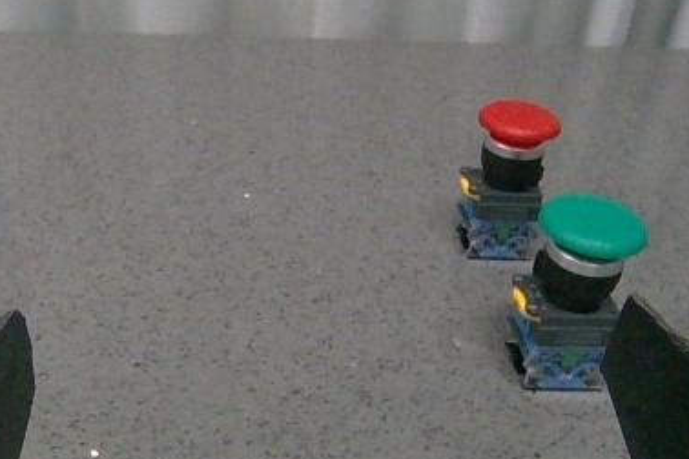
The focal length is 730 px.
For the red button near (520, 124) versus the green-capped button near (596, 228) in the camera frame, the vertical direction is up.
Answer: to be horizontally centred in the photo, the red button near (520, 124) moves left.
